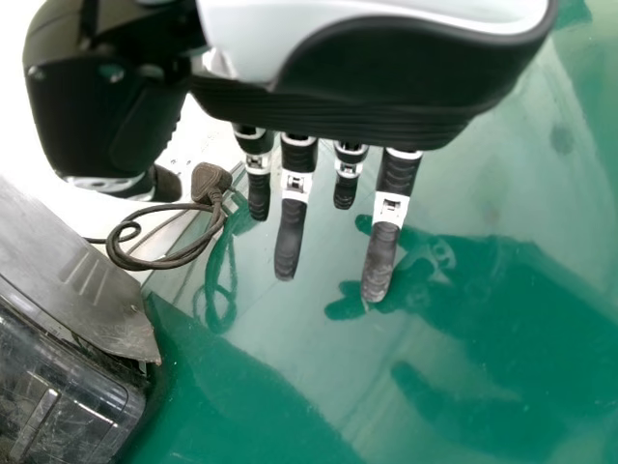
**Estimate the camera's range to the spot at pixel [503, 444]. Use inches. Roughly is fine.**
approx. 4 in

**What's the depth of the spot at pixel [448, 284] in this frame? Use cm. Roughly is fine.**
approx. 16 cm

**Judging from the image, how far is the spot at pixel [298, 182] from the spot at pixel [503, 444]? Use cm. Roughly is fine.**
approx. 13 cm

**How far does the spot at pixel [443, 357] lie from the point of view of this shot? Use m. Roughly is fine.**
approx. 0.14 m

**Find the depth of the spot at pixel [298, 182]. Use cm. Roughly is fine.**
approx. 15 cm

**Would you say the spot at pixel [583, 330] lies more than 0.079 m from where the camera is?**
yes

